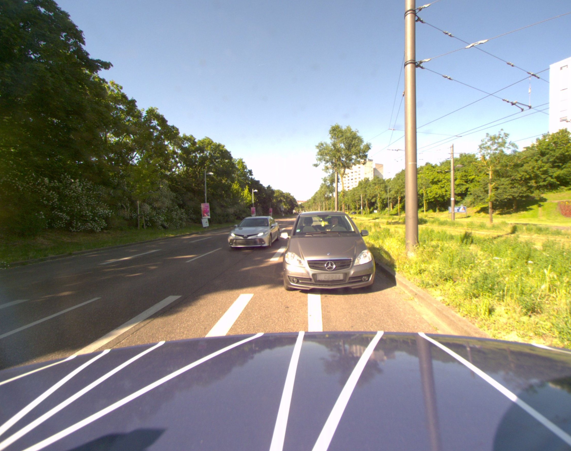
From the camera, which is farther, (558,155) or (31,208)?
(558,155)

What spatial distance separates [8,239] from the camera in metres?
12.0

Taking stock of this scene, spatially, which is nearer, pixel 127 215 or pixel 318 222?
pixel 318 222

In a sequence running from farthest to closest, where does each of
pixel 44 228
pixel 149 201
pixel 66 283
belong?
pixel 149 201 → pixel 44 228 → pixel 66 283

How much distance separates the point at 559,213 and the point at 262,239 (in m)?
40.6

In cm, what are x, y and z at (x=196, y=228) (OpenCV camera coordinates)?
(-921, 26, 2529)

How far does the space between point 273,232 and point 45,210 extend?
523 inches

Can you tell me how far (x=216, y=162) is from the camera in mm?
29084

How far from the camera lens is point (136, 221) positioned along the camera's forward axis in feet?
66.5

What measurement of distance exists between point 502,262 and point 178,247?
13.3 metres

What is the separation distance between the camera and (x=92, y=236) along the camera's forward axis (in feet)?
52.1

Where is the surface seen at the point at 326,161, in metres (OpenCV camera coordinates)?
(3.19, -4.90, 17.52)

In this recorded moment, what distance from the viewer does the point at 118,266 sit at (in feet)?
28.6

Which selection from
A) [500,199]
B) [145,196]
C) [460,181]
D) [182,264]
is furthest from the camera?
[460,181]

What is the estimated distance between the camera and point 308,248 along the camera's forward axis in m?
4.58

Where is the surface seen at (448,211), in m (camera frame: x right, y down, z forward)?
(33.71, -2.88, 45.59)

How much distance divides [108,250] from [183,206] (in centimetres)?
1832

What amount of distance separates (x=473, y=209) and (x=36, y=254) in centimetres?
5400

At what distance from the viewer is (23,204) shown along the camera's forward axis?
526 inches

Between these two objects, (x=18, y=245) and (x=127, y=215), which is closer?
(x=18, y=245)

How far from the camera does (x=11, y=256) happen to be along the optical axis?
10507 millimetres

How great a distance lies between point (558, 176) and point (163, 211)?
53.6 m

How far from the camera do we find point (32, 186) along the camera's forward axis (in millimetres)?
14916
